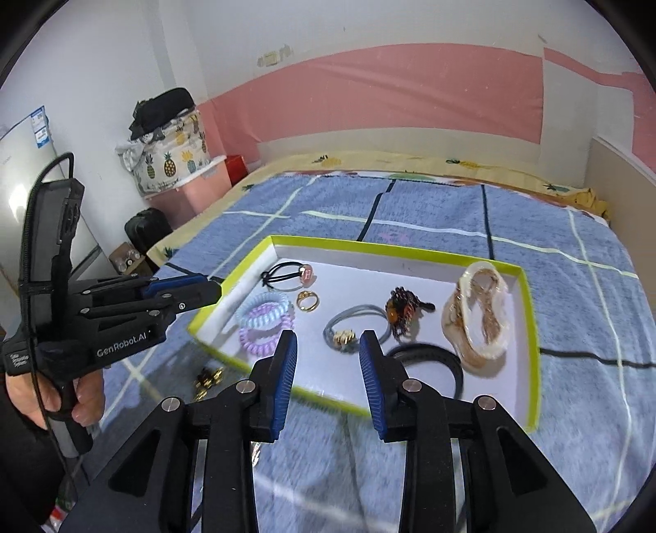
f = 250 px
What depth does the camera see the blue checked blanket at 512,229 at in cm? Use a full sentence.
The camera depth at the blue checked blanket at 512,229 is 27.0 centimetres.
How far back from the lens is the pink storage box at 192,192 in cm? Use a full sentence.
Measured from the camera, the pink storage box at 192,192 is 118.0 centimetres away.
How far from the blue checked blanket at 512,229 is the spot at 341,369 in cm? Use a full sentence.
The real-world distance between the spot at 341,369 and the blue checked blanket at 512,229 is approximately 28.8 centimetres.
Ranking the spot at 251,137 and the lime-rimmed white tray at 532,349 by distance from the camera, which comes out farther? Use a full sentence.
Measured from the camera, the farther of the spot at 251,137 and the lime-rimmed white tray at 532,349 is the spot at 251,137.
Check whether the distance from the camera to the spot at 422,238 is below 50 centimetres.
yes
I'd like to know the distance between the small gold-and-black beaded trinket at 208,378 and the lime-rimmed white tray at 532,349. Answer in cm. Use a full sentence.
The distance from the small gold-and-black beaded trinket at 208,378 to the lime-rimmed white tray at 532,349 is 25.9 centimetres.
